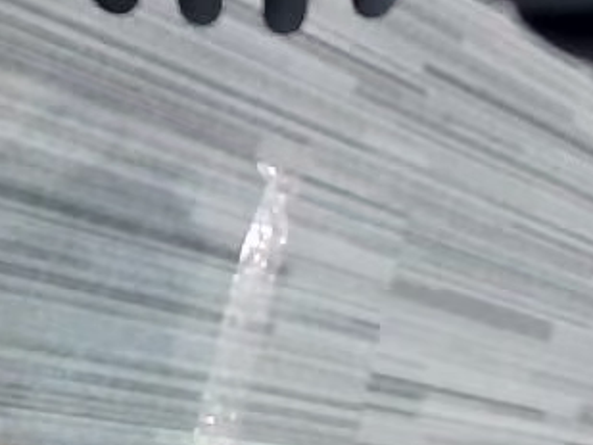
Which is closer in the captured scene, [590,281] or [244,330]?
[244,330]

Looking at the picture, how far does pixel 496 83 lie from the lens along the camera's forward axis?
0.804 m

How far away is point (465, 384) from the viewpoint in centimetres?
80.1

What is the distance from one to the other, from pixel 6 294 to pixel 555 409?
74.7 cm

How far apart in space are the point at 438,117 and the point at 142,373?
0.476m

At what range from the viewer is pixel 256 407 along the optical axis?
66.5 cm

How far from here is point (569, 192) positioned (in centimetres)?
87.7

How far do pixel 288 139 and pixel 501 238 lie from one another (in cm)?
35.2

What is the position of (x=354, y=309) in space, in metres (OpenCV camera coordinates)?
(0.068, 0.102, 0.716)

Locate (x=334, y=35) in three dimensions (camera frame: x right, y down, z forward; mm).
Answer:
(46, -227, 681)

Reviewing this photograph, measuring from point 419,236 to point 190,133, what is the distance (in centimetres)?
32.8

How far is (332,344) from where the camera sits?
0.706 metres

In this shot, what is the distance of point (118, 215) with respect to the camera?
1.888ft

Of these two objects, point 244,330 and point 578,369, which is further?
point 578,369

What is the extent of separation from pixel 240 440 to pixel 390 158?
36.9cm

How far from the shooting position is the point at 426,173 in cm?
75.6

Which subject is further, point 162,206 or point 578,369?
point 578,369

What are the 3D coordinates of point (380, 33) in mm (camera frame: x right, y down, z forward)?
(106, -239, 711)

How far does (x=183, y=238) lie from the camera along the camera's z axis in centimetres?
61.0

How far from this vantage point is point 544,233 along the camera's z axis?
85.6cm

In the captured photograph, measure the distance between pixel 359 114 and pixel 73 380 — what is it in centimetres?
42.9
